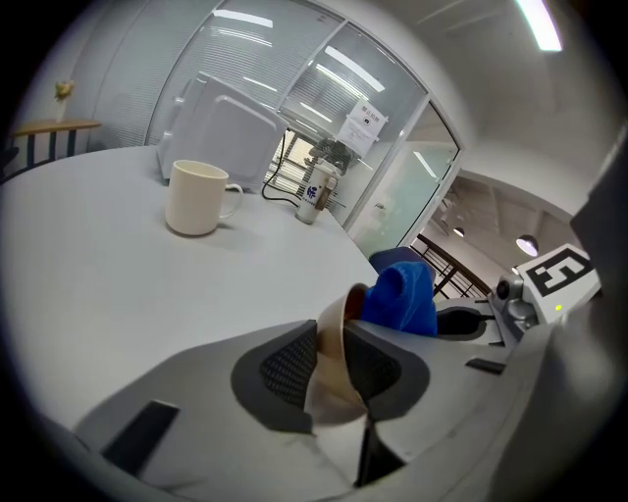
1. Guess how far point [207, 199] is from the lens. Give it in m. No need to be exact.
0.16 m
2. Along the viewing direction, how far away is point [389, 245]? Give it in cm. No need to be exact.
201 cm
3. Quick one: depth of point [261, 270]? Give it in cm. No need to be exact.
20 cm
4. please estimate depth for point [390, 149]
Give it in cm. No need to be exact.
121 cm
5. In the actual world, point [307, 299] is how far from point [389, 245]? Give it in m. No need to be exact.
2.06 m
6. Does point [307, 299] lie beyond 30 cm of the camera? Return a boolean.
false
